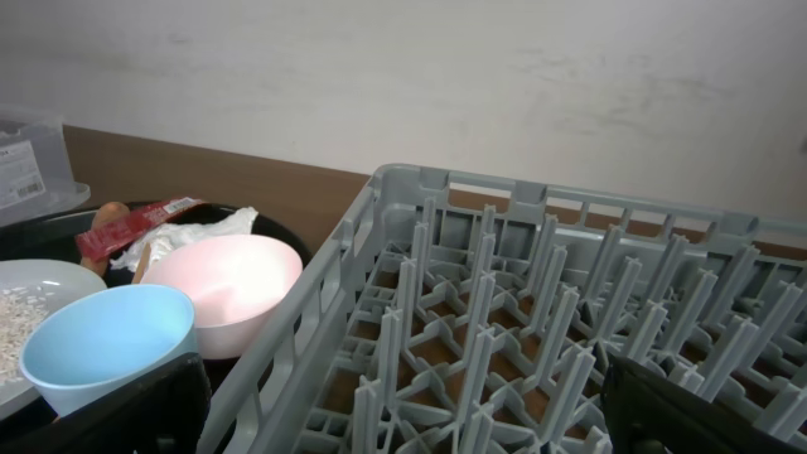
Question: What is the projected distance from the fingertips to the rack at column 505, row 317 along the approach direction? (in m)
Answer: Estimated 0.227m.

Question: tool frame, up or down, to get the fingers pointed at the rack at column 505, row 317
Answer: It's down in the gripper's frame.

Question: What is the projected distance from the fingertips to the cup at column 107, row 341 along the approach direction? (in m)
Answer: Estimated 0.112m.

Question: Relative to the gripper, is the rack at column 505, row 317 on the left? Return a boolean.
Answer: False

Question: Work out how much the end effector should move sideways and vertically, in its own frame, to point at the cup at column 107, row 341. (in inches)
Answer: Shift 6.7in left and 3.4in down.

